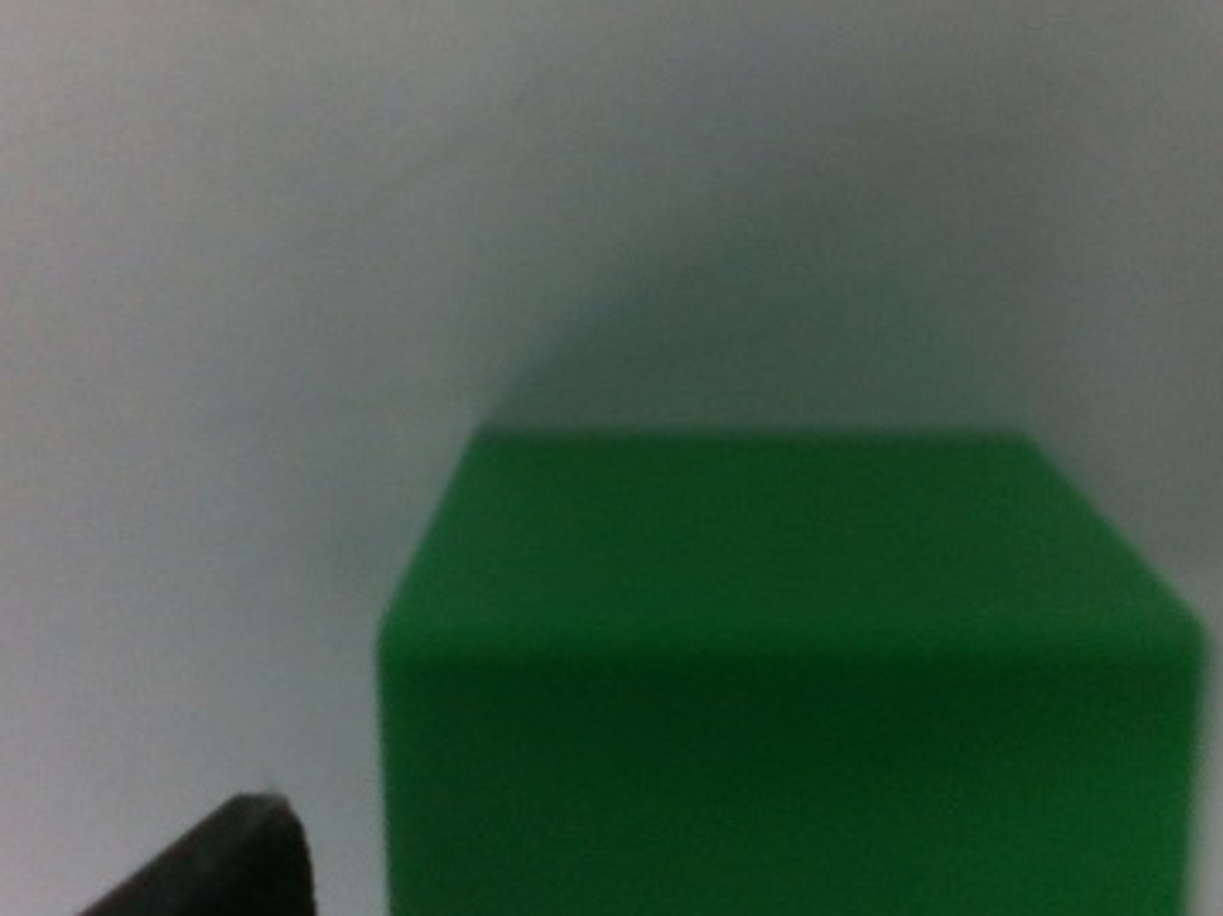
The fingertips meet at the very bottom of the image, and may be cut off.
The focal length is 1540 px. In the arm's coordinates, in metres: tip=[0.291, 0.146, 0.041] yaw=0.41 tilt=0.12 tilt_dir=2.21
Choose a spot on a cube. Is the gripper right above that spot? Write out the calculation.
Cube: pixel (790, 784)
Spot straight below the gripper: (780, 911)
Error right in the image ~ 0.001 m
Error up in the image ~ 0.014 m
Image right, in the arm's axes = (cos(yaw), sin(yaw)) = (cos(0.41), sin(0.41)) = (0.917, 0.399)
Image up, in the arm's axes = (-sin(yaw), cos(yaw)) = (-0.399, 0.917)
Move = error right * image right + error up * image up = 0.001 * (0.917, 0.399) + 0.014 * (-0.399, 0.917) = (-0.005, 0.013) m
Target = tip + move = (0.291, 0.146) + (-0.005, 0.013) = (0.286, 0.159) m
Distance to move = sqrt((-0.005)**2 + 0.013**2) = 0.014 m
Lined up (within 0.02 m)? 0.014 < 0.02, so yes
